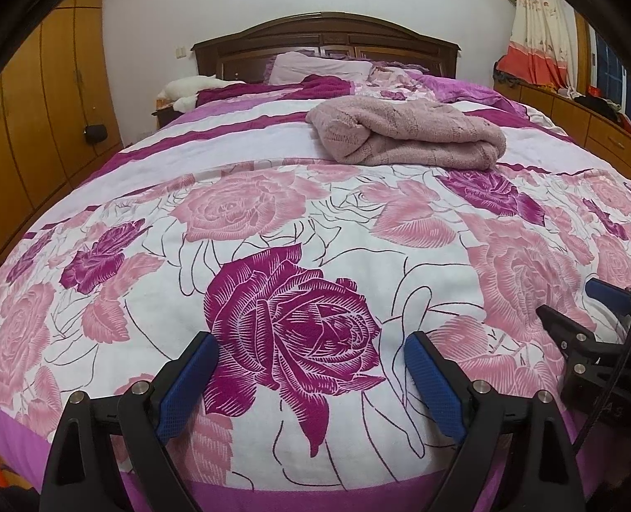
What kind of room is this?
A bedroom
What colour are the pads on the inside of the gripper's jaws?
Blue
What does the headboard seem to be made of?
Dark wood
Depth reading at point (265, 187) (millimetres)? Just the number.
202
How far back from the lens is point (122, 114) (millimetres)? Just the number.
1532
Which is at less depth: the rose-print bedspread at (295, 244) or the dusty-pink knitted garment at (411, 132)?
rose-print bedspread
